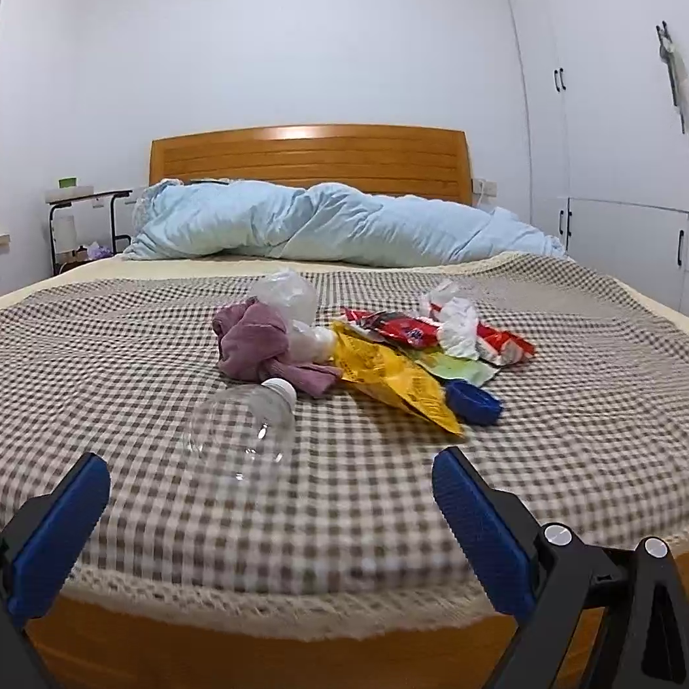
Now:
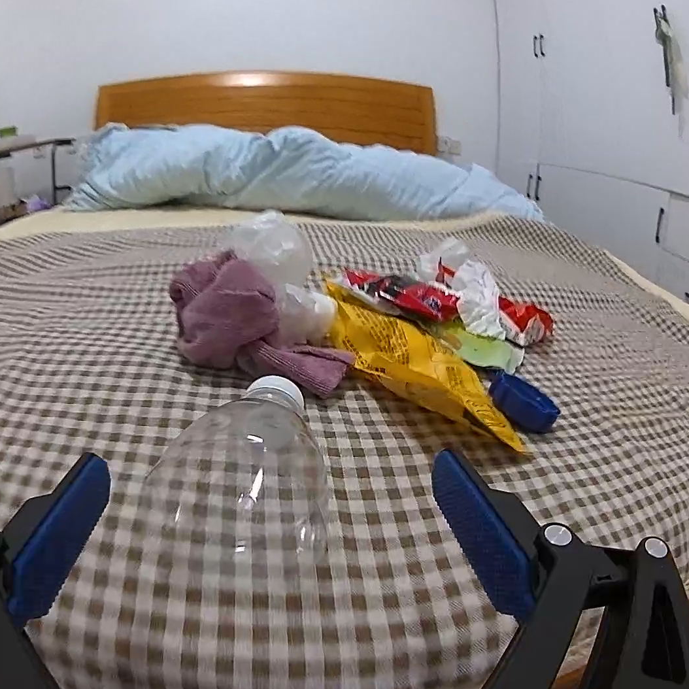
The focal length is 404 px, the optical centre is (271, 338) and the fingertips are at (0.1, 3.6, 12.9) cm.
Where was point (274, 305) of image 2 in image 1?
[284, 335]
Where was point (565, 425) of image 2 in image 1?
[512, 422]
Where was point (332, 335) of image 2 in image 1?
[334, 358]
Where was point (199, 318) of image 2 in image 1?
[231, 343]
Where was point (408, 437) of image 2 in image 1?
[371, 423]
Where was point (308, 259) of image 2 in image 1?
[315, 301]
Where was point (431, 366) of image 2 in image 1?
[401, 377]
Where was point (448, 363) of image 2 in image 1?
[415, 376]
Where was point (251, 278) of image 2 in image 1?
[267, 315]
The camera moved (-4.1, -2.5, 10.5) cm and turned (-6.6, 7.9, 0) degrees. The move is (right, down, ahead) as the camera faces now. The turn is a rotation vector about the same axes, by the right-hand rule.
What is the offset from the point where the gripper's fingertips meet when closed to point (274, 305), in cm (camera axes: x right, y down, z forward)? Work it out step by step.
Match in image 1: (284, 335)
Lens distortion: small
Corrected for the turn = (284, 335) rotated by (6.6, -7.9, 0) degrees = (228, 288)
Parallax in x = 228 - 274 = -46 px
Pixels from centre = 228 - 271 = -43 px
Depth = (focal length * move right - pixels from centre * move ahead) / parallax = (404 * (-4.1) - (-43) * 10.5) / (-46) = (-1656.4 - (-451.5)) / (-46) = -1204.9 / (-46) = 26.2 cm
Right of the camera = (x - centre x) * depth / focal length = (274 - 271) * 26.2 / 404 = 0.2 cm
Down from the camera = (y - centre y) * depth / focal length = (305 - 338) * 26.2 / 404 = -2.1 cm
Offset = (right, down, depth) - fingertips = (0.2, -2.1, 26.2) - (0.1, 3.6, 12.9) = (0.1, -5.7, 13.3) cm
Is that point where the fingertips would close? no
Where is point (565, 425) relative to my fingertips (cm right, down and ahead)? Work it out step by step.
Match in image 1: (512, 422)
Lens distortion: too large to triangulate
Depth by eye: about 21.9 cm
Right of the camera: about 20.3 cm
Down from the camera: about 6.0 cm
Offset = (right, down, depth) - fingertips = (20.3, 6.0, 21.9) - (0.1, 3.6, 12.9) = (20.2, 2.4, 9.0) cm
Is that point where the fingertips would close? no
